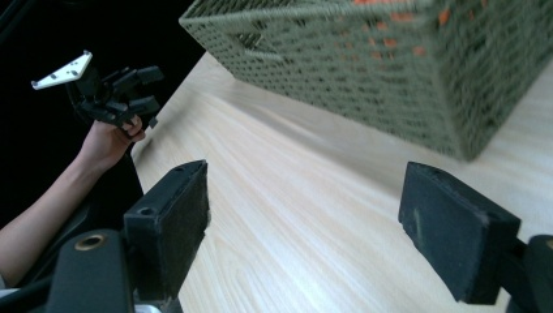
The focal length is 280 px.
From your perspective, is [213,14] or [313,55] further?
[213,14]

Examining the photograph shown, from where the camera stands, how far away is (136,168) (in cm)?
57.2

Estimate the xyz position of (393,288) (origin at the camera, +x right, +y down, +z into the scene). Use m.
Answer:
(0.072, 0.081, 0.173)

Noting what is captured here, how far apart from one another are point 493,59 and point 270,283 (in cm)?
21.3

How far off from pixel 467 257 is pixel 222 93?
45.4 cm

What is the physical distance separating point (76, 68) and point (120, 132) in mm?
131

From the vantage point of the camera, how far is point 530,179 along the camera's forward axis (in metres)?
0.157

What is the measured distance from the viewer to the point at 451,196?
2.92 inches

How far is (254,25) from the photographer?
0.755 feet

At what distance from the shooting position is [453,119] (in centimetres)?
15.2

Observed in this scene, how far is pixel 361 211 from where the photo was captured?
212 mm

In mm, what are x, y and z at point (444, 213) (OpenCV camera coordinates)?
(46, 16, 78)

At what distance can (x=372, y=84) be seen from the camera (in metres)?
0.180

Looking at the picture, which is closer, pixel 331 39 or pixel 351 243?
pixel 331 39

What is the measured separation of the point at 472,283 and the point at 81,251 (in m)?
0.090

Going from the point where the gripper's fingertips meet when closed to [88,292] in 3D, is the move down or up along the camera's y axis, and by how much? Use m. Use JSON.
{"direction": "down", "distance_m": 0.017}

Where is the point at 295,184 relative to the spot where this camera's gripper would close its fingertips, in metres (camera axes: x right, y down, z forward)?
(0.009, 0.020, 0.156)

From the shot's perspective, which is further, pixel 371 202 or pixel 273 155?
pixel 273 155

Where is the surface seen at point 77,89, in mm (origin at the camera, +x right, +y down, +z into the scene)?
(-320, -108, 453)

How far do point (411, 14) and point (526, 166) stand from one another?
0.117 metres

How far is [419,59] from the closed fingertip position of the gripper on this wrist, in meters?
0.081

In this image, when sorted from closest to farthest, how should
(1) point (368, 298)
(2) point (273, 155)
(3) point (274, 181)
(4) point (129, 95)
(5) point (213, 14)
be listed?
(1) point (368, 298)
(3) point (274, 181)
(2) point (273, 155)
(5) point (213, 14)
(4) point (129, 95)

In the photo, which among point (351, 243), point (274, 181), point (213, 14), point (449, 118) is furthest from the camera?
point (213, 14)

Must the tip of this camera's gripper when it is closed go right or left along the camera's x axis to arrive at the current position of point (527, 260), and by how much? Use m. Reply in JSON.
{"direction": "right", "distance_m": 0.045}

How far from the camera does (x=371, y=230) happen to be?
0.201 m

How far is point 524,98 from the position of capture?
0.586 feet

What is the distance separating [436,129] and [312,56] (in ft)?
0.321
